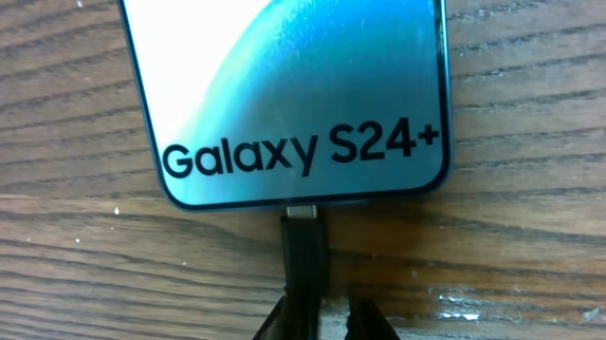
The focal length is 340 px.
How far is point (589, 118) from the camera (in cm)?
7.9
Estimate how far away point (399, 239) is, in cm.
9.2
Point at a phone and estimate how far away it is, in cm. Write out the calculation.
Pixel: (294, 94)
Opposite edges: (142, 106), (449, 93)
Apparent span = √((449 - 142)² + (106 - 93)²) = 307 px
Physical span ≈ 7.5 cm
Distance from the camera = focal length × physical span / apparent span = 340 × 7.5 / 307 = 8.3 cm
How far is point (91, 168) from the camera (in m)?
0.10
